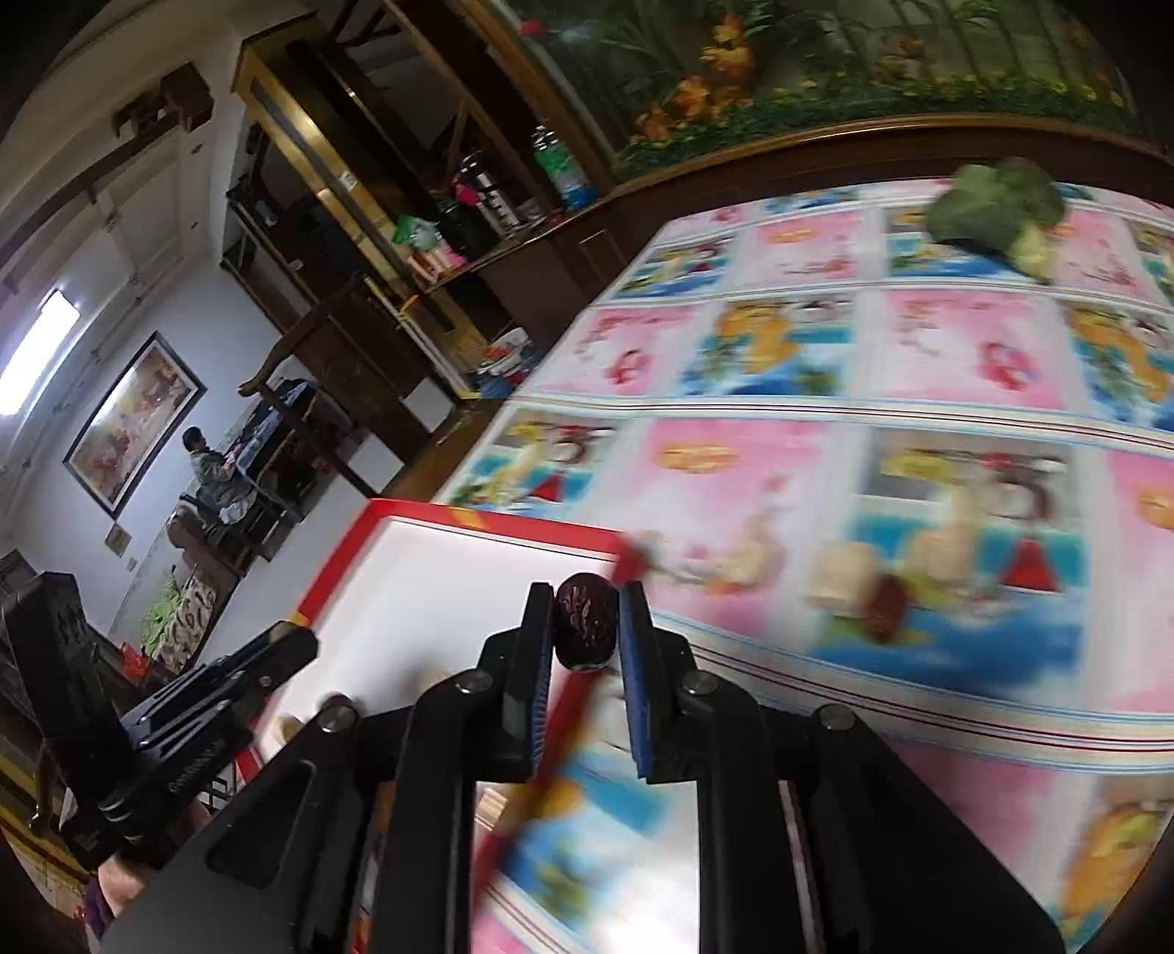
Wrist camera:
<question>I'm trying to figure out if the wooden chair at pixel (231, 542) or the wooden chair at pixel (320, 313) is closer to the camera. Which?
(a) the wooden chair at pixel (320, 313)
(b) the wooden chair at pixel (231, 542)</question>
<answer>a</answer>
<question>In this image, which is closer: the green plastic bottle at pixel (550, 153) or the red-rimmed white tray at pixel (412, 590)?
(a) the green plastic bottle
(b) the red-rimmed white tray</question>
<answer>b</answer>
